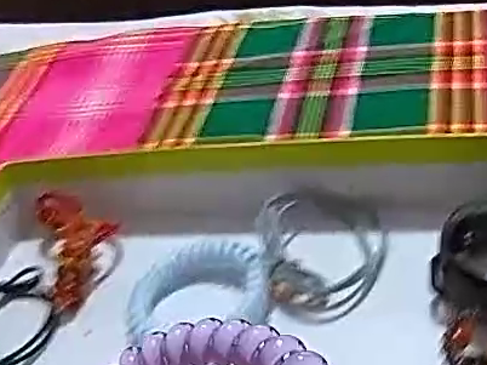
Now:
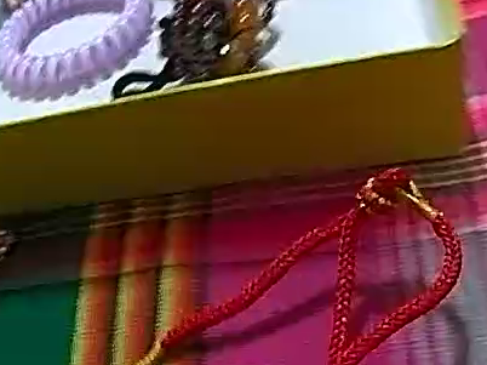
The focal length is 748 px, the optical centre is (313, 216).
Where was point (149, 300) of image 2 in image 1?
out of view
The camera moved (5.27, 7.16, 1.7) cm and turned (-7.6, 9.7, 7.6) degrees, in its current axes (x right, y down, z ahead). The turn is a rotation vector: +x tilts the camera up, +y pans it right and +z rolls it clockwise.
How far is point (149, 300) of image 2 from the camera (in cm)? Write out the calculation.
Same point in image 1: out of view, so can't triangulate
Depth ≈ 16.2 cm
